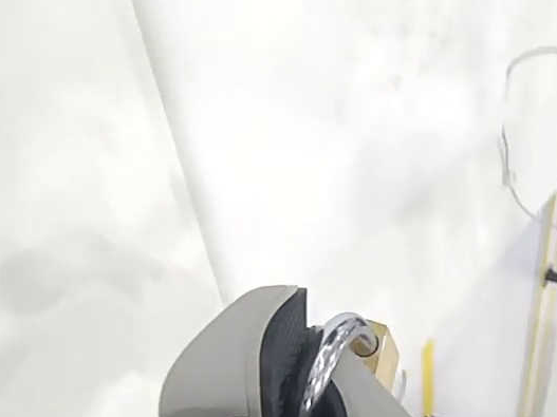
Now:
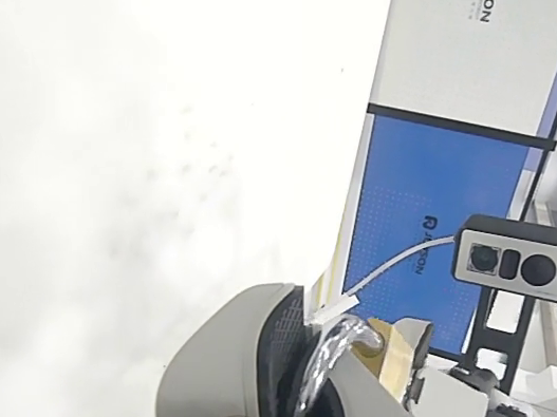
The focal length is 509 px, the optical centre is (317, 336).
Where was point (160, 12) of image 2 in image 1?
out of view
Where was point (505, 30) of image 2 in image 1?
out of view
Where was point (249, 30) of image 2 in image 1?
out of view
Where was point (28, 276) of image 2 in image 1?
[267, 119]
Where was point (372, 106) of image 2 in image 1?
out of view
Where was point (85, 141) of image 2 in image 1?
out of view
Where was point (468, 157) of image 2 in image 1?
out of view
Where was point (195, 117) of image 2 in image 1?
out of view
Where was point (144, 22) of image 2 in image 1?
out of view
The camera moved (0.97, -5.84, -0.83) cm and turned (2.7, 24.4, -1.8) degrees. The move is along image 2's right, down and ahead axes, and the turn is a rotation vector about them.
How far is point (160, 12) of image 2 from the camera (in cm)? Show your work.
Match in image 1: out of view, so can't triangulate
Depth by eye ≈ 21.2 cm
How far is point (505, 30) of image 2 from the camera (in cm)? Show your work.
Match in image 1: out of view, so can't triangulate
Depth by eye ≈ 252.8 cm
